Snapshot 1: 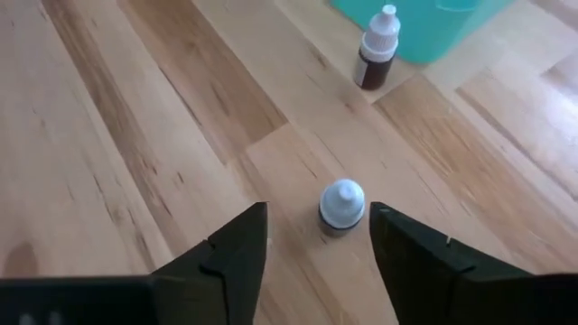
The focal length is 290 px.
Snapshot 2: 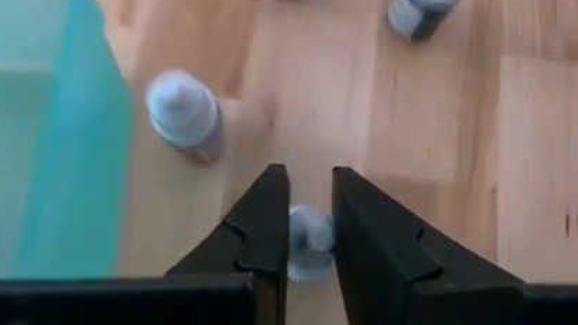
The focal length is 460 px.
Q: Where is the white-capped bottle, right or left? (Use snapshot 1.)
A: right
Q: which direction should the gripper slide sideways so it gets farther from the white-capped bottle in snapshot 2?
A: right
